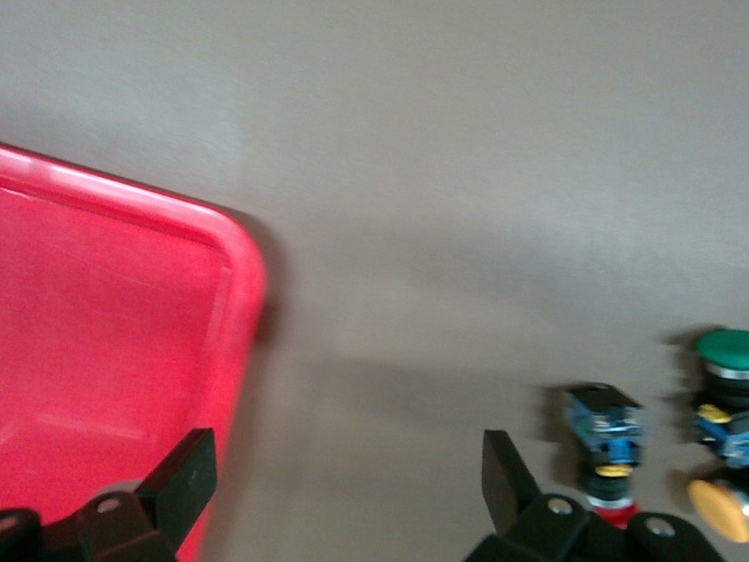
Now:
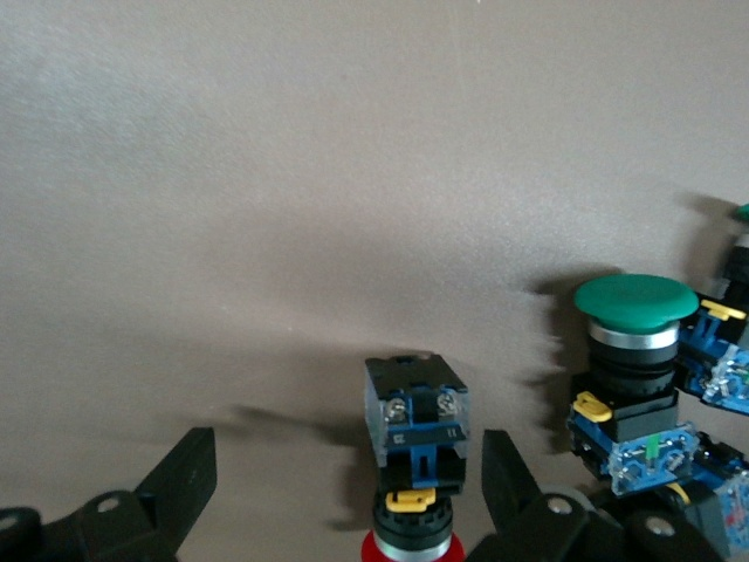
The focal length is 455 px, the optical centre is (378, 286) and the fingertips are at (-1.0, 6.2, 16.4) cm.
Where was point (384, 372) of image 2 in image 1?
[586, 398]
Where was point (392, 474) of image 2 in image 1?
[599, 456]
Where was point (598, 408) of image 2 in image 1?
[717, 414]
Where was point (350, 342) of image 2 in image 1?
[555, 380]
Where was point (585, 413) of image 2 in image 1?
[707, 418]
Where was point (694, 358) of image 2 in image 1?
out of view
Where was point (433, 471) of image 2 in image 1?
[623, 453]
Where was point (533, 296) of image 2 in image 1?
[666, 346]
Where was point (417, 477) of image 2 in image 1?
[614, 457]
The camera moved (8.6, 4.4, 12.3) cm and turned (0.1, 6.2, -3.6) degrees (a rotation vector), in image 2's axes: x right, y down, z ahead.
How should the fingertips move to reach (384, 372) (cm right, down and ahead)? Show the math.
Same point in image 1: (586, 398)
Lens distortion: small
With the camera's turn undone = (586, 398) rotated by (-0.1, -6.2, 3.6) degrees = (522, 405)
Parallax in x = 522 - 384 = 138 px
Pixels from centre = 522 - 378 = 144 px
Depth = (focal length · move right - pixels from centre · move ahead) / parallax = (455 · 8.6 - 144 · 12.3) / 138 = (3913 - 1771.2) / 138 = 2141.8 / 138 = 15.5 cm
Right of the camera = (x - centre x) · depth / focal length = (384 - 378) · 15.5 / 455 = 0.2 cm
Down from the camera = (y - centre y) · depth / focal length = (372 - 286) · 15.5 / 455 = 2.9 cm
Offset = (right, down, depth) - fingertips = (0.2, 2.9, 15.5) - (-1.0, 6.2, 16.4) = (1.2, -3.3, -0.9) cm
Would closing now pinch that exact spot? no
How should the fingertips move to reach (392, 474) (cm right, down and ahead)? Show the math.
Same point in image 1: (599, 456)
Lens distortion: small
With the camera's turn undone = (599, 456) rotated by (-0.1, -6.2, 3.6) degrees = (531, 461)
Parallax in x = 531 - 392 = 139 px
Pixels from centre = 531 - 378 = 153 px
Depth = (focal length · move right - pixels from centre · move ahead) / parallax = (455 · 8.6 - 153 · 12.3) / 139 = (3913 - 1881.9) / 139 = 2031.1 / 139 = 14.6 cm
Right of the camera = (x - centre x) · depth / focal length = (392 - 378) · 14.6 / 455 = 0.4 cm
Down from the camera = (y - centre y) · depth / focal length = (474 - 286) · 14.6 / 455 = 6.0 cm
Offset = (right, down, depth) - fingertips = (0.4, 6.0, 14.6) - (-1.0, 6.2, 16.4) = (1.4, -0.2, -1.8) cm
Would closing now pinch that exact spot? yes
